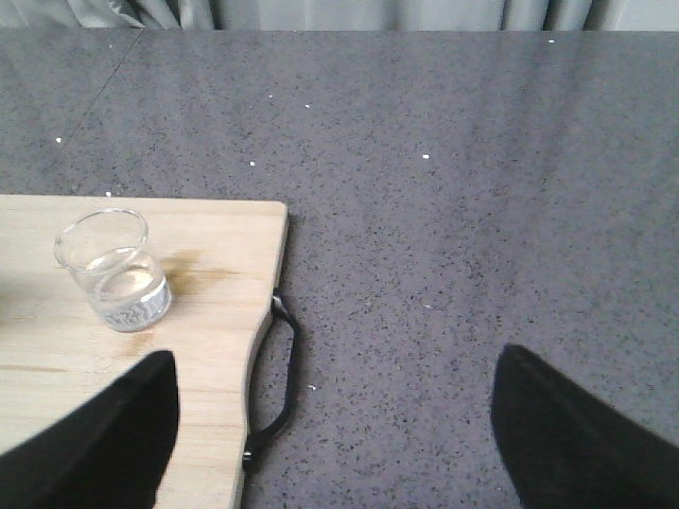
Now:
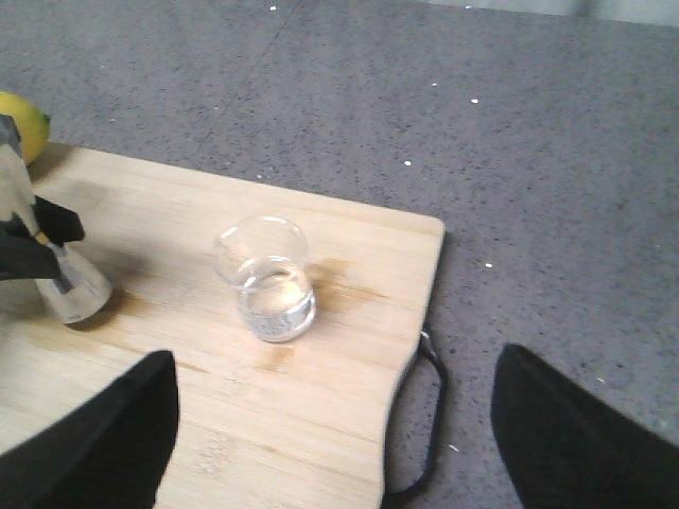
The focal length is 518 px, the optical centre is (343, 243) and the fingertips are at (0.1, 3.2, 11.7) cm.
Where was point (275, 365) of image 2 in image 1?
[135, 350]
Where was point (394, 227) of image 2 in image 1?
[241, 214]
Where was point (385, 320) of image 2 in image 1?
[239, 292]
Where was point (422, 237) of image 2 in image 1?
[267, 218]
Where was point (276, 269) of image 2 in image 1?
[128, 265]
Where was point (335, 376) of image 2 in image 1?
[195, 347]
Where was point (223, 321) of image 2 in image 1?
[79, 323]
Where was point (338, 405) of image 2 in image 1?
[200, 370]
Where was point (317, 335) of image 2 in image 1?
[175, 317]
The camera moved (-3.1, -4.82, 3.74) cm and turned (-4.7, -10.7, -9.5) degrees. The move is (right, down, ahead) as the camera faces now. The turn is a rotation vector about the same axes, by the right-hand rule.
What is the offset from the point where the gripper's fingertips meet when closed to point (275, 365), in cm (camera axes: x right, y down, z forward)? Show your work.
Match in image 1: (135, 350)
Lens distortion: small
With the camera's turn undone = (135, 350) rotated by (4.7, 10.7, 9.5) degrees = (232, 276)
Parallax in y = 276 - 365 = -89 px
Pixels from centre = 276 - 243 = 33 px
Depth = (focal length × move down - pixels from centre × move ahead) / parallax = (518 × (-4.82) - 33 × 3.74) / (-89) = (-2496.76 - 123.42) / (-89) = -2620.18 / (-89) = 29.4 cm
Right of the camera = (x - centre x) × depth / focal length = (275 - 343) × 29.4 / 518 = -3.9 cm
Down from the camera = (y - centre y) × depth / focal length = (365 - 243) × 29.4 / 518 = 6.9 cm
Offset = (right, down, depth) - fingertips = (-3.9, 6.9, 29.4) - (0.1, 3.2, 11.7) = (-4.0, 3.7, 17.7) cm
If I closed now, would that point be between the fingertips? no
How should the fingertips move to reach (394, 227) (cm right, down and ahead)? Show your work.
Match in image 1: (241, 214)
Lens distortion: small
With the camera's turn undone = (241, 214) rotated by (4.7, 10.7, 9.5) degrees = (348, 164)
Parallax in y = 164 - 227 = -63 px
Pixels from centre = 164 - 243 = -79 px
Depth = (focal length × move down - pixels from centre × move ahead) / parallax = (518 × (-4.82) - (-79) × 3.74) / (-63) = (-2496.76 - (-295.46)) / (-63) = -2201.3 / (-63) = 34.9 cm
Right of the camera = (x - centre x) × depth / focal length = (394 - 343) × 34.9 / 518 = 3.4 cm
Down from the camera = (y - centre y) × depth / focal length = (227 - 243) × 34.9 / 518 = -1.1 cm
Offset = (right, down, depth) - fingertips = (3.4, -1.1, 34.9) - (0.1, 3.2, 11.7) = (3.3, -4.3, 23.2) cm
If I closed now, would that point be between the fingertips? no
